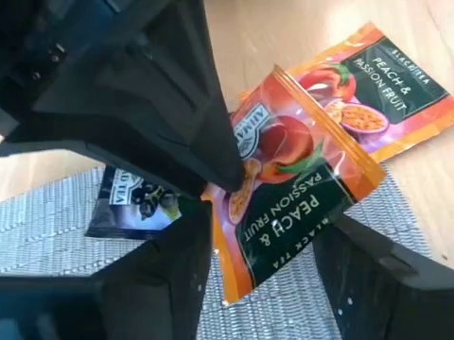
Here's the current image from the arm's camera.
Question: Which side, right or left, should the arm veer to deliberately nudge the orange peach tea packet at (x=296, y=193)? Answer in JSON.
Answer: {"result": "right"}

Question: The arm must reach the orange peach tea packet at (x=296, y=193), starting from the dark packet at (x=136, y=204); which direction across the image is that, right or left? Answer in JSON.
Answer: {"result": "right"}

Question: Using a camera frame where z increases straight out from the lens, is the z value of the dark packet at (x=136, y=204) smaller than that of the orange peach tea packet at (x=296, y=193)? Answer in JSON.
Answer: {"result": "no"}

